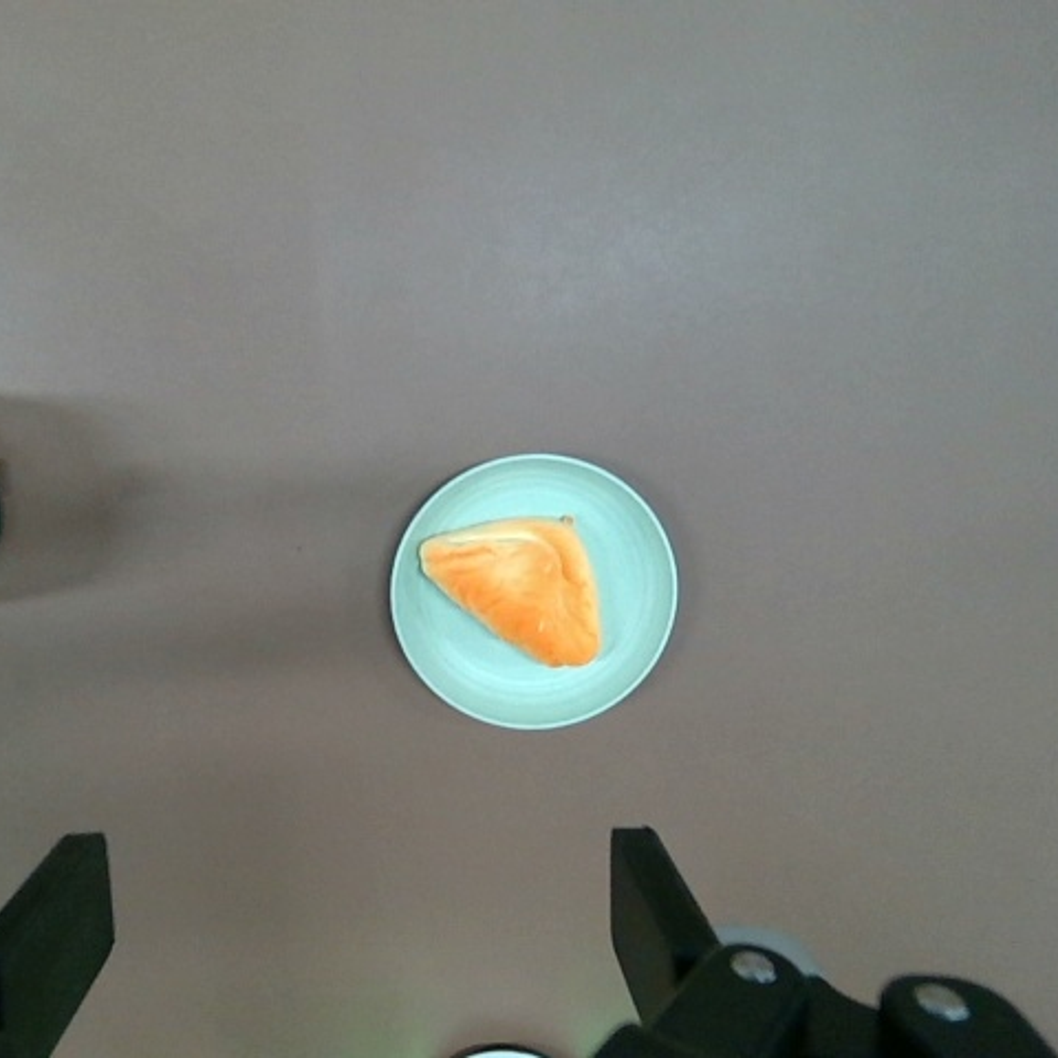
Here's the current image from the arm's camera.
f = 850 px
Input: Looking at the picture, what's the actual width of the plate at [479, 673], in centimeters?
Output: 20.2 centimeters
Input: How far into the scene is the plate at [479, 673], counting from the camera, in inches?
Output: 24.4 inches
